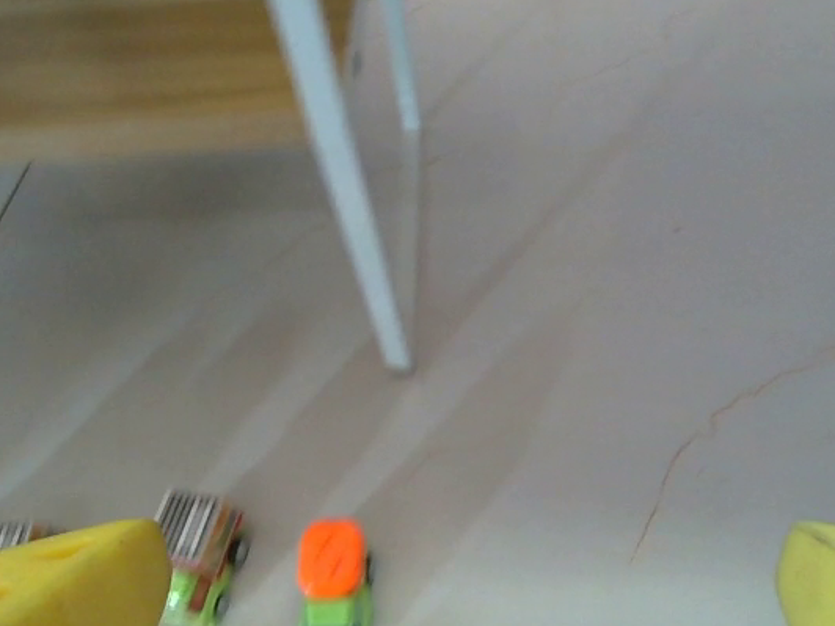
Question: Which horizontal direction does the grey-topped truck @ <203, 554> take toward the orange-topped end truck @ <335, 587> in this image, right or left?
Answer: right

Question: Quick question: up or down in the image to get the gripper away from the grey-topped truck @ <203, 554>?
Answer: up

Question: Moving 5 cm along the pointing direction, do the gripper's fingertips overshoot the orange-topped end truck @ <335, 587>? (yes/no)
Answer: No

